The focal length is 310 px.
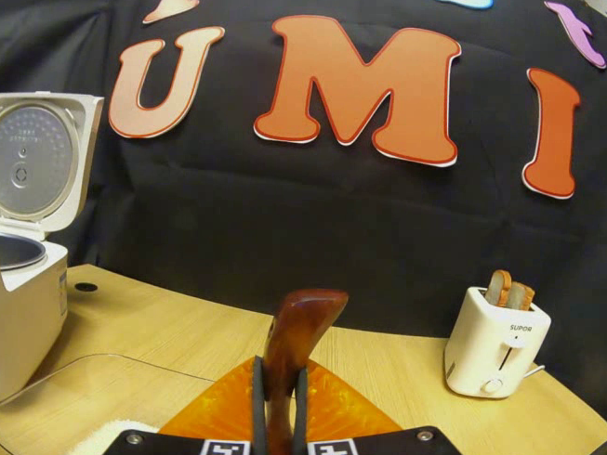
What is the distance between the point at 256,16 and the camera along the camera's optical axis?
1.616 ft

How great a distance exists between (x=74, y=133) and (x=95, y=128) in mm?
35

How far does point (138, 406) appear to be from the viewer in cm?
24.7

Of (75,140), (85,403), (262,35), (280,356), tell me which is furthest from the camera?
(262,35)

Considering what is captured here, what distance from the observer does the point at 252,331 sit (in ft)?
1.685

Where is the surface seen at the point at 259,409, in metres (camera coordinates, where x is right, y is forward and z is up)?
(-0.014, 0.090, -0.077)

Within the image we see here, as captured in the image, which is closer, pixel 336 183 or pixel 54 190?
pixel 54 190

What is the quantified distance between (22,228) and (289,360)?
20.95 inches

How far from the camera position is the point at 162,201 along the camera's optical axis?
60.0cm

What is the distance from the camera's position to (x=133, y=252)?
65.0 centimetres

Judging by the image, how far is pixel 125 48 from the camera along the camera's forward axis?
572 mm

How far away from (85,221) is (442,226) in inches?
36.03

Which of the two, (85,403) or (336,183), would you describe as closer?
(85,403)

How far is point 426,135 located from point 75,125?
56.6cm

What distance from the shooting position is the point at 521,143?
0.445m

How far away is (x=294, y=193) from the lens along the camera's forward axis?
54.0 centimetres

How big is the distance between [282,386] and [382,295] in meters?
0.472

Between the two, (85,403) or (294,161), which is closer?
(85,403)

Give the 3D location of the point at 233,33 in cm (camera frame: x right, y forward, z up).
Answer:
(-13.9, 50.6, 48.5)

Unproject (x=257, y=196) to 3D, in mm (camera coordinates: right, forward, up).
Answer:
(-86, 554, 67)

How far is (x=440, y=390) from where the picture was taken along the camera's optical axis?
1.178 feet

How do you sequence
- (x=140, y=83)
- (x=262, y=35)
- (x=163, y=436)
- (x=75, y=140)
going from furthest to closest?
(x=140, y=83) > (x=262, y=35) > (x=75, y=140) > (x=163, y=436)

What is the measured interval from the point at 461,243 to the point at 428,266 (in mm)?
81
